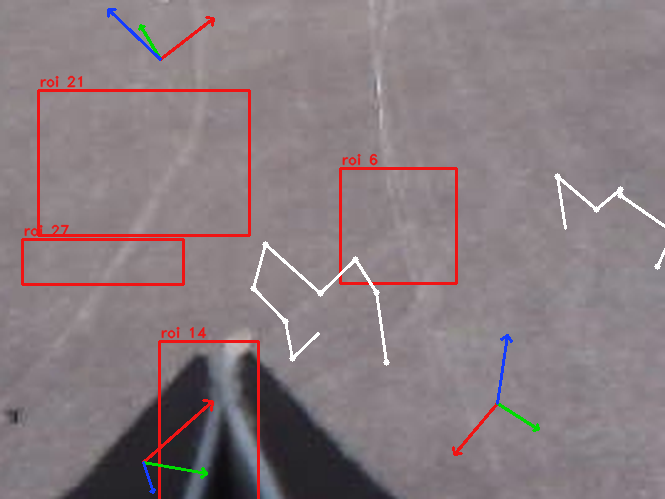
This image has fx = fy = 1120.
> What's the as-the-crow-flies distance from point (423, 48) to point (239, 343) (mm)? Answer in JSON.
{"result_mm": 192}
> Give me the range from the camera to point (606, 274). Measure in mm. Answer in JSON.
{"result_mm": 341}
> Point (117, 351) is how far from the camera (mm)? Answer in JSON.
{"result_mm": 300}
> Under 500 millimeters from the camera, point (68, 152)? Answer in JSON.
{"result": true}
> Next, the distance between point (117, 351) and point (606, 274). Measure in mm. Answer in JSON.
{"result_mm": 146}
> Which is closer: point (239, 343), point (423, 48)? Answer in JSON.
{"result": "point (239, 343)"}
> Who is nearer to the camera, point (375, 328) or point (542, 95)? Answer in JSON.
{"result": "point (375, 328)"}
